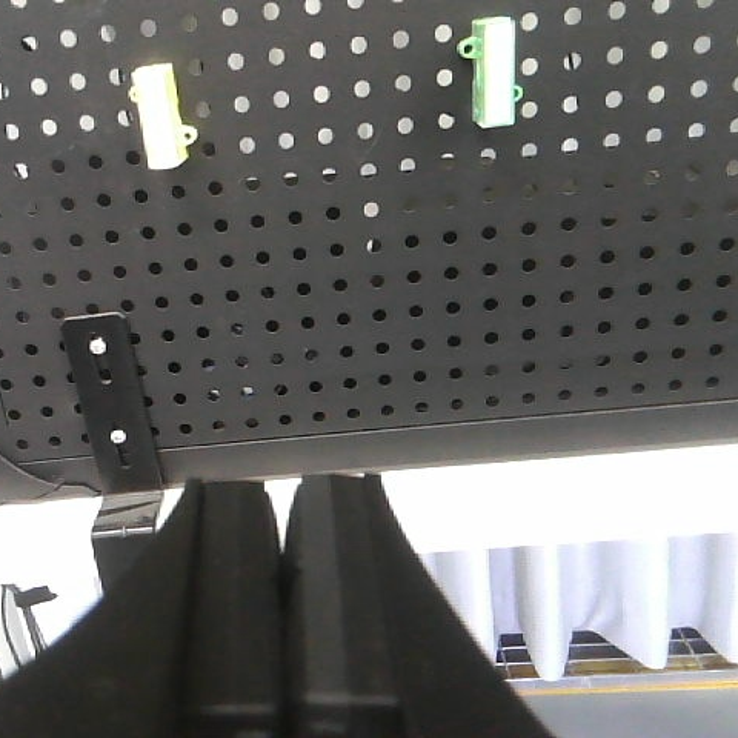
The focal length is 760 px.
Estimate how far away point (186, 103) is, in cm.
30.5
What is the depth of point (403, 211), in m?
0.319
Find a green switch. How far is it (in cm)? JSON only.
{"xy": [492, 69], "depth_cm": 27.9}
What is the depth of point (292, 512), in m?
0.098
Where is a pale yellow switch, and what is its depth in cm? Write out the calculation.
Position in the image: (159, 116)
Opposite edges: (150, 66), (177, 167)
Size in pixels = sqrt((177 - 150)^2 + (167 - 66)^2) = 105 px
True size ≈ 3.8 cm
Depth = focal length * true size / size in pixels = 760 * 3.8 / 105 = 27.5 cm
